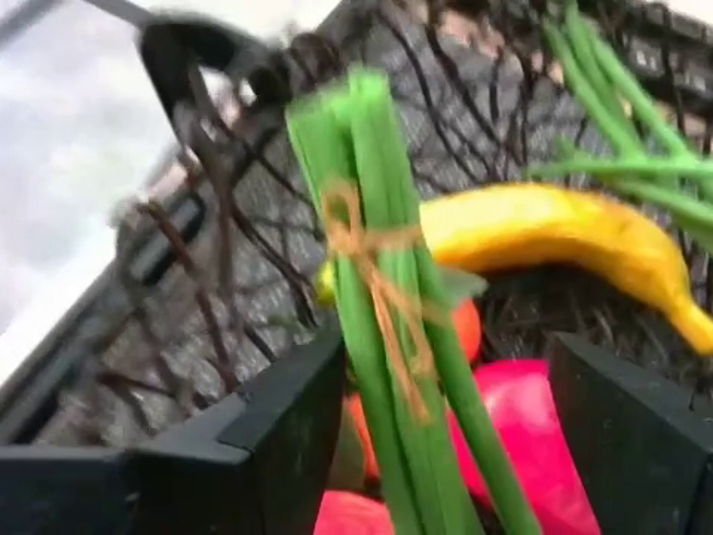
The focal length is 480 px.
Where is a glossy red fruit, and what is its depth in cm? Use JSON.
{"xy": [510, 379], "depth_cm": 17.0}
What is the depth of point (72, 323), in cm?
20.8
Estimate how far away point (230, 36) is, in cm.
23.9
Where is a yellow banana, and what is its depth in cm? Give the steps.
Position in the image: (517, 223)
Edge pixels: (433, 199), (688, 287)
Span in pixels = √((688 − 433)² + (287 − 199)²) = 270 px
Actual span ≈ 12.0 cm
Depth = focal length × actual span ÷ span in pixels = 480 × 12.0 ÷ 270 = 21.3 cm
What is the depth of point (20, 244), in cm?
111.0
